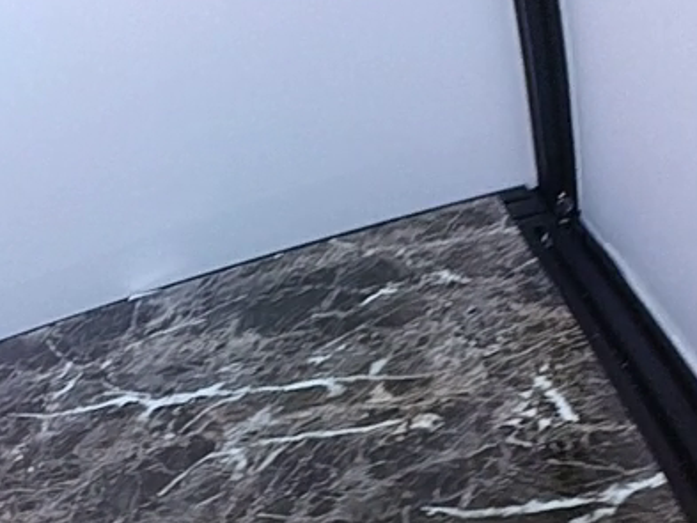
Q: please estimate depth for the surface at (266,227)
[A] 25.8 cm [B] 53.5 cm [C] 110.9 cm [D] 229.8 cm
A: B
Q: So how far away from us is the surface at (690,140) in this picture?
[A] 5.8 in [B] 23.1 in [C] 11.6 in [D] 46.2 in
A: C
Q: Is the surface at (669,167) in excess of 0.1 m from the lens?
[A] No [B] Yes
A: B
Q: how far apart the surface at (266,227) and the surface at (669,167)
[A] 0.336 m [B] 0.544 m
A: A
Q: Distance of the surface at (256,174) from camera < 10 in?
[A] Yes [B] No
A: B
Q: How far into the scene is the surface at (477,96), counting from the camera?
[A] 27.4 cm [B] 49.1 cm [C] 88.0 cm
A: B
